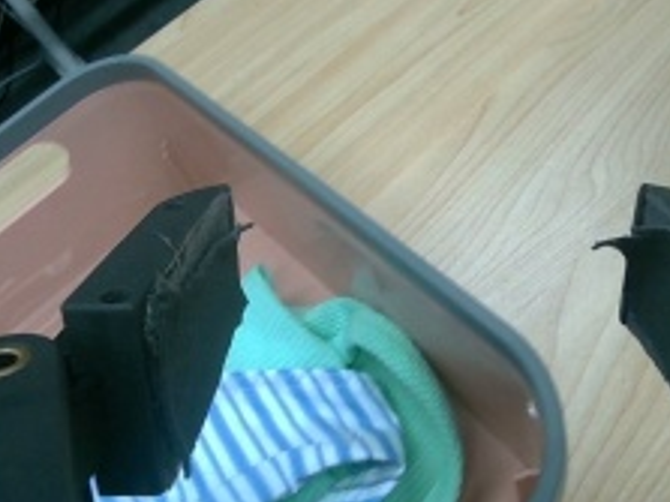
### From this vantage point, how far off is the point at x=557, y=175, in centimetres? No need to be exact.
30cm

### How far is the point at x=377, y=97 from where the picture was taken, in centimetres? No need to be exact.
36cm

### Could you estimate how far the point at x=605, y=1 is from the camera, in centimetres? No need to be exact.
35cm

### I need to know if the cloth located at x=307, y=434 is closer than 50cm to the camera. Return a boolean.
true

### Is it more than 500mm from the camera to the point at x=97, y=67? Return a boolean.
false

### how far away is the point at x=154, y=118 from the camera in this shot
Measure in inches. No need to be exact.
13in

